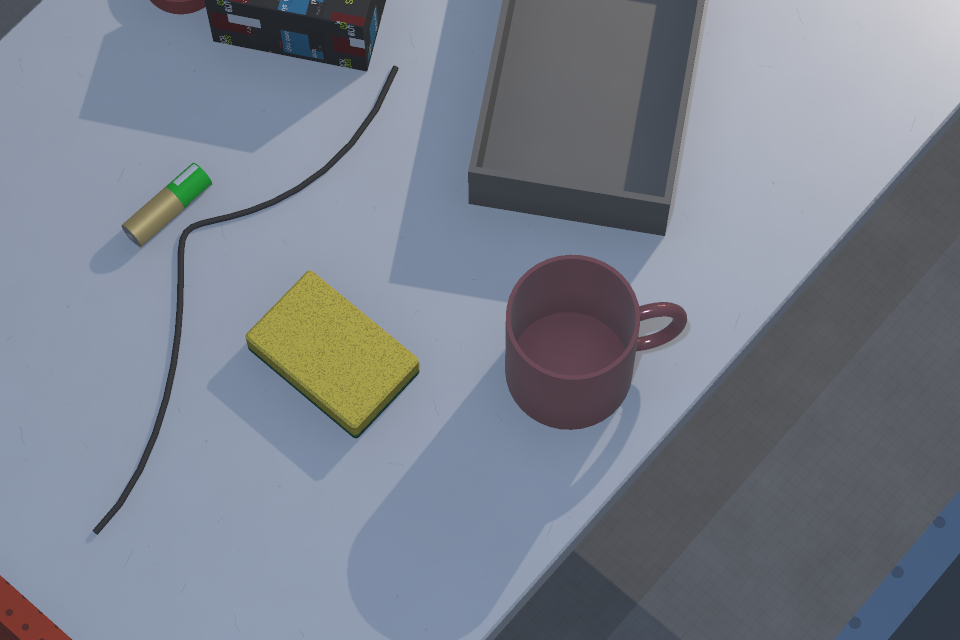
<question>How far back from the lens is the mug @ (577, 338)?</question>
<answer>181 cm.</answer>
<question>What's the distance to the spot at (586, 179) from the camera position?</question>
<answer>185 cm.</answer>
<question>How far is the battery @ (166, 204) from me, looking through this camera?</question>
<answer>183 cm.</answer>
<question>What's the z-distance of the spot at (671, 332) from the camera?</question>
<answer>177 cm.</answer>
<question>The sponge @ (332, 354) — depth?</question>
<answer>178 cm.</answer>
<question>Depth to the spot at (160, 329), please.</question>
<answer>181 cm.</answer>
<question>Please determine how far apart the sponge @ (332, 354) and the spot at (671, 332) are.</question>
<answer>24 cm.</answer>
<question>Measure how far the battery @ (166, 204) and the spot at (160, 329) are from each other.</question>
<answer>9 cm.</answer>
